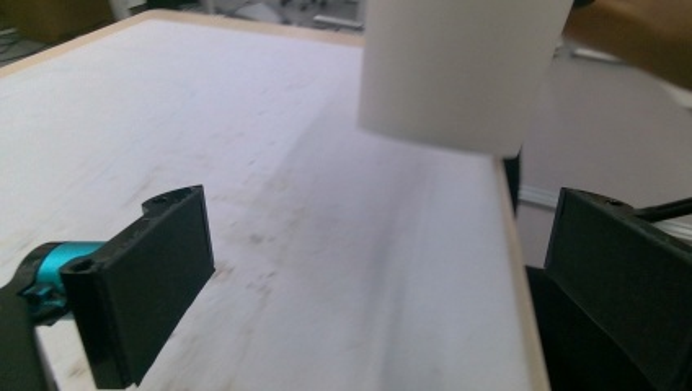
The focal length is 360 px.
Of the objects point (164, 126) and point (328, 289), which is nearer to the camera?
point (328, 289)

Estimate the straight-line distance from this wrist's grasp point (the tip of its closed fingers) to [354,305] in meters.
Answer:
0.102

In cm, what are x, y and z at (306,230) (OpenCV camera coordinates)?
(-2.7, 2.4, 23.9)

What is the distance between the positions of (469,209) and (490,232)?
0.080 feet

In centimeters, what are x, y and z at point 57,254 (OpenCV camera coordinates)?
(-5.8, 1.2, 7.1)

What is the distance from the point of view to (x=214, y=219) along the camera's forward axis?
241mm

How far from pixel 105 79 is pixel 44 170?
6.46 inches

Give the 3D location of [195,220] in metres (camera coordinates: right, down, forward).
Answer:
(-0.038, 0.006, 0.089)

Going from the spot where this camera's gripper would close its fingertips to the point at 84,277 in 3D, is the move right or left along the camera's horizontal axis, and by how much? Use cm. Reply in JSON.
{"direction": "left", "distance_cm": 5.2}

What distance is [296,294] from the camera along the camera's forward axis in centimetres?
20.2

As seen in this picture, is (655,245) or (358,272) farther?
(358,272)

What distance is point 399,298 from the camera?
0.205 m

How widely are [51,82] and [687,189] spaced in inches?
79.95

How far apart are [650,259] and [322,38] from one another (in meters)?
0.547

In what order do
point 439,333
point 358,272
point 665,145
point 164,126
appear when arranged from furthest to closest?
point 665,145, point 164,126, point 358,272, point 439,333

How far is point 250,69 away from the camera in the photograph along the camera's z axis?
431 mm

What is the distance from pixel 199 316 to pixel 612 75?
3.039 m

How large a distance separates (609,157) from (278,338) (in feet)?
6.215

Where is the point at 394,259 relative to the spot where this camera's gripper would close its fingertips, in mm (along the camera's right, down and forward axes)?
(21, 34, 113)

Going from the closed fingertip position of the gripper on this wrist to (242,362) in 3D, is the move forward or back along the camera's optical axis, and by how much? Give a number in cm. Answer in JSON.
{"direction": "forward", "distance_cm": 5.8}

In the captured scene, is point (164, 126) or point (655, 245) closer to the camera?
point (655, 245)

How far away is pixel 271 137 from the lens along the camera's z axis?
1.051ft

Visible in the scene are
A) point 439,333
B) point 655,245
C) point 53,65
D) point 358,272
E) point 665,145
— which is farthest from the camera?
point 665,145

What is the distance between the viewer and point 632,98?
213.0 cm

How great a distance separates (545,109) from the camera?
1.908 m

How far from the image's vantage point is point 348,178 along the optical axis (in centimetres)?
28.5

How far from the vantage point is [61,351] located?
16.9 centimetres
